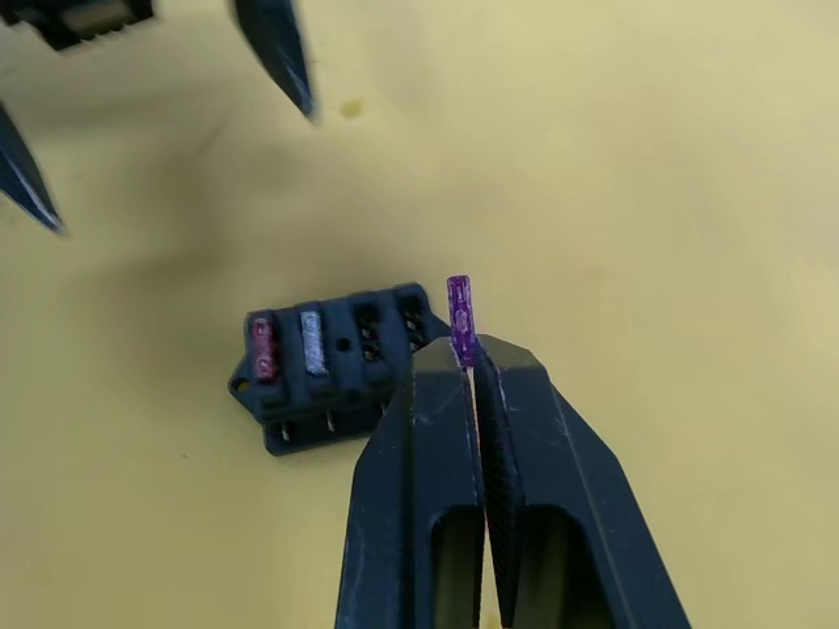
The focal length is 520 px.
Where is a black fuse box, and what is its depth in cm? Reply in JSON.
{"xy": [321, 367], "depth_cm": 15.5}
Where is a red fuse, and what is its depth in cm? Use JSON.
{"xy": [264, 341], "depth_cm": 15.6}
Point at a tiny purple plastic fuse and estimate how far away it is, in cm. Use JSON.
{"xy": [459, 285], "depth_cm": 12.7}
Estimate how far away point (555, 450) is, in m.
0.066
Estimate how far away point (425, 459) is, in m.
0.063
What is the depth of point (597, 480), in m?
0.064
